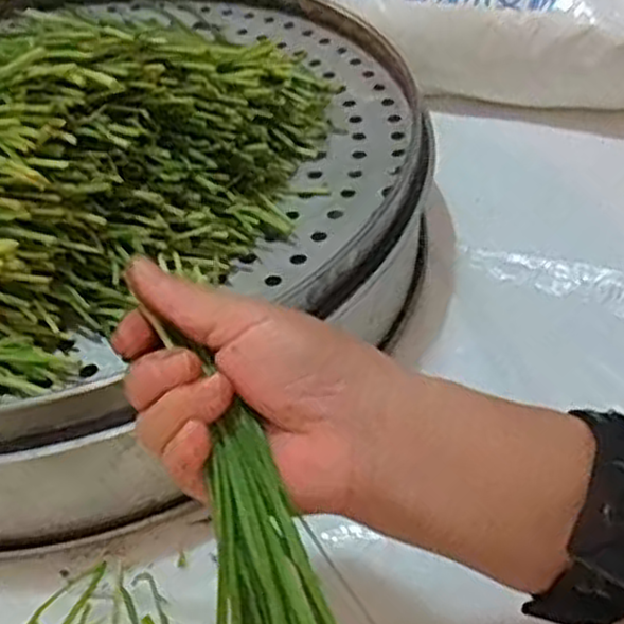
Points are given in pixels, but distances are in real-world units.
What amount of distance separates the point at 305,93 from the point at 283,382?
14.22 inches

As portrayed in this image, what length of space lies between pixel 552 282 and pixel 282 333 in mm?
312

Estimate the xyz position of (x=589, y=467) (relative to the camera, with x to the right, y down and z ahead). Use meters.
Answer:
(0.096, 0.054, 0.281)

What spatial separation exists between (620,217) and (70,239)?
40.7cm

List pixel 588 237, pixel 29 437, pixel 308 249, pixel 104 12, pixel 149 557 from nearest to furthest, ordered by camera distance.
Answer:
pixel 29 437 < pixel 149 557 < pixel 308 249 < pixel 588 237 < pixel 104 12

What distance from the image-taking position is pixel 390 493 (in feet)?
0.921

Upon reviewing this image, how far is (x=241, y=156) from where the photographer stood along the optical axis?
50.1cm

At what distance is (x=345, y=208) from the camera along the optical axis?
0.517m

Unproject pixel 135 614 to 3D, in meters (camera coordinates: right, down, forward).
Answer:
(-0.086, 0.147, 0.392)

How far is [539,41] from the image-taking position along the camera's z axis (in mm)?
675

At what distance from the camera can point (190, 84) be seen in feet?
1.607

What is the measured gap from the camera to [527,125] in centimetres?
70.8

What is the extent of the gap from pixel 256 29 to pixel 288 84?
0.160 meters

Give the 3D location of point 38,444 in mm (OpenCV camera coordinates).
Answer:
(-131, 64, 390)

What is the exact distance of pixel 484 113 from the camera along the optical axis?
72.5 cm

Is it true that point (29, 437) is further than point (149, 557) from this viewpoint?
No

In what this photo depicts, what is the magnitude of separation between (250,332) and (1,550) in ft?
0.791

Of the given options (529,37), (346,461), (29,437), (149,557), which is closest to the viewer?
(346,461)

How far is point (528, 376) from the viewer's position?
50.1cm

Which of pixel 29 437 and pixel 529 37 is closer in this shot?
pixel 29 437

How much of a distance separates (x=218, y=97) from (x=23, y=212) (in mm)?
141

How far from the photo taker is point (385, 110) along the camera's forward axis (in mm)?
599

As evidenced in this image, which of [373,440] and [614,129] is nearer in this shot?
[373,440]
